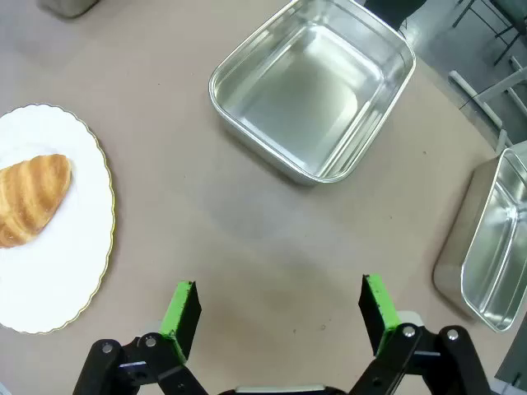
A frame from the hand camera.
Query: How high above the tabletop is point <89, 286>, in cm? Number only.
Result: 1.5
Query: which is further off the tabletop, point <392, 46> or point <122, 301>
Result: point <392, 46>
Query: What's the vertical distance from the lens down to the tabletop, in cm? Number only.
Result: 25.2
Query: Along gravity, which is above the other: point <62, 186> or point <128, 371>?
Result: point <128, 371>
